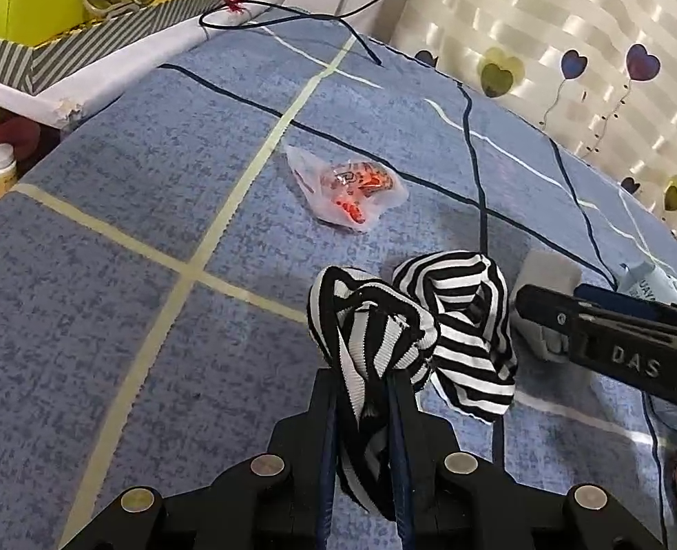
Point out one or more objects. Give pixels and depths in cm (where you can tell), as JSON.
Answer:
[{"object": "blue tablecloth", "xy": [85, 330], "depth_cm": 14.5}, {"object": "rolled black-and-white striped sock", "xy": [371, 336], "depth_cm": 11.8}, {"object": "black cable", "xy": [303, 14]}]

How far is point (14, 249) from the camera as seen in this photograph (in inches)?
5.80

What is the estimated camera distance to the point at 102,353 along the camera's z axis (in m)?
0.143

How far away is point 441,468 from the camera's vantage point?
76 mm

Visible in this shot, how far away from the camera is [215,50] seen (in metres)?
0.321

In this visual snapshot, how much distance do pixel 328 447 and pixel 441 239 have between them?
8.08 inches

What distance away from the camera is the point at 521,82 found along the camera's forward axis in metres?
0.530

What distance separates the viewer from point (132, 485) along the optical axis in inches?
4.68

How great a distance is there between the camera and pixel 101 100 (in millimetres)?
246

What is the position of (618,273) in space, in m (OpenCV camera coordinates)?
(0.289, -0.001, 0.372)

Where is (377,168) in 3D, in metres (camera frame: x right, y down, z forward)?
(0.022, -0.062, 0.244)

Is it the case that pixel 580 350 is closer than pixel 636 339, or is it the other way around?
pixel 636 339

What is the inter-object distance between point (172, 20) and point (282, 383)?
14.80 inches

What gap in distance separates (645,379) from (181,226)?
0.690ft

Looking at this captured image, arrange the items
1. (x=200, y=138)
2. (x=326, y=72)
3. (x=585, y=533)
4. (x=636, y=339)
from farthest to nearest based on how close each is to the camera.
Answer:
(x=326, y=72)
(x=200, y=138)
(x=636, y=339)
(x=585, y=533)

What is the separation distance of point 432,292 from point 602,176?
55.6cm

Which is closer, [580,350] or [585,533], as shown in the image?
[585,533]

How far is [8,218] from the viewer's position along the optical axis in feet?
0.503
